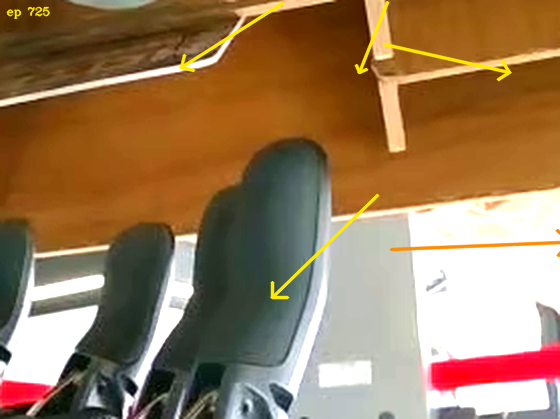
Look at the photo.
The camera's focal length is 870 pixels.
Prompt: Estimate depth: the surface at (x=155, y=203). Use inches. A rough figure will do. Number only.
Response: 8

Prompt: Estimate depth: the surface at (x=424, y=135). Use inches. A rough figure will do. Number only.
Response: 7

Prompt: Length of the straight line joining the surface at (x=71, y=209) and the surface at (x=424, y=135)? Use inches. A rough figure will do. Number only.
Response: 3

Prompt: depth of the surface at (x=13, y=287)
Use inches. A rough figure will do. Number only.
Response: 7

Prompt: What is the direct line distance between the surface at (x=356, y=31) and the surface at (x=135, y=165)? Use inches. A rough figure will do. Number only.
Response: 2

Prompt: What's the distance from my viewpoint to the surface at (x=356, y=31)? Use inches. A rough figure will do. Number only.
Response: 8

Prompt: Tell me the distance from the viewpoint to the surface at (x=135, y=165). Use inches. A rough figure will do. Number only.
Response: 8

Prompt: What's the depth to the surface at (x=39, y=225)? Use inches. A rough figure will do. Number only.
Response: 8

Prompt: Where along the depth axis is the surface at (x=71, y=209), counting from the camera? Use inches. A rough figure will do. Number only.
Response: 8

